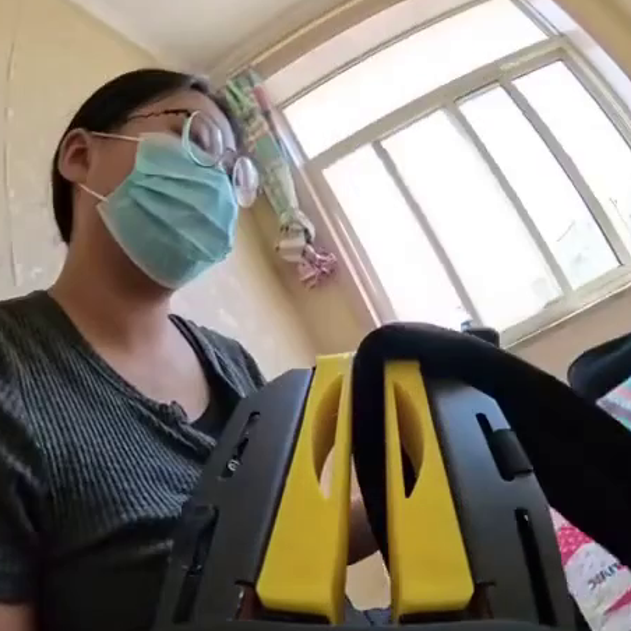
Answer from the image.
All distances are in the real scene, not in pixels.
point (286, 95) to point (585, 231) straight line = 6.7 ft
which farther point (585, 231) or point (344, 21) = Point (344, 21)
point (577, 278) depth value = 5.6 ft
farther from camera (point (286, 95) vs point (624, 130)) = Point (286, 95)
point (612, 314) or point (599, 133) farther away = Point (599, 133)
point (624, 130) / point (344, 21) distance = 5.9 ft
